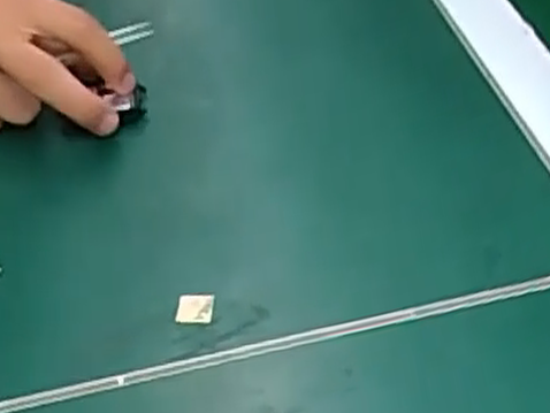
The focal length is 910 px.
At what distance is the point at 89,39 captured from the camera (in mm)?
491

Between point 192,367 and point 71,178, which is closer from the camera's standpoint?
point 192,367

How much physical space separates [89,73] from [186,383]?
0.682ft

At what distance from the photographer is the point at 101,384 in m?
0.378

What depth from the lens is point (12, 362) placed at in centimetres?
39.7

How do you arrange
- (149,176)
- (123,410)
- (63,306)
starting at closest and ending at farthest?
(123,410) < (63,306) < (149,176)

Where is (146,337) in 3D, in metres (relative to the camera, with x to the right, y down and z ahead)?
(-0.055, 0.056, 0.393)

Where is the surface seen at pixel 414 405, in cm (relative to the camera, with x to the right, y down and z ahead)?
(5.7, 8.1, 36.5)

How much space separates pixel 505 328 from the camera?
385mm

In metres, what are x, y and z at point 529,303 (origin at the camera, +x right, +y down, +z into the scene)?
(0.111, 0.042, 0.391)

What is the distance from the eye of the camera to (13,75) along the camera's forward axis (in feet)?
1.562

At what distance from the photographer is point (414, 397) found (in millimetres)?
367

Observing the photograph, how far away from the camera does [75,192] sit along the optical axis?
485 millimetres

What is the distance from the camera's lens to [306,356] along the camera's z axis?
0.381 metres

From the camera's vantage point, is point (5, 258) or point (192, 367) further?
point (5, 258)

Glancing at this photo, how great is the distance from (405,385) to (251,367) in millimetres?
64

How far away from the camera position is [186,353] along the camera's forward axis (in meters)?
0.384

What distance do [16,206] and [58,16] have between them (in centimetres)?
10.2

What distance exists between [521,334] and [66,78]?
0.260m

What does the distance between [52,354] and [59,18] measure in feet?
0.615

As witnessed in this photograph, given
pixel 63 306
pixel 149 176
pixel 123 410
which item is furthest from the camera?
pixel 149 176

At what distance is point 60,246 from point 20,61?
9.8 centimetres

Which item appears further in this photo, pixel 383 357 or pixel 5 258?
pixel 5 258
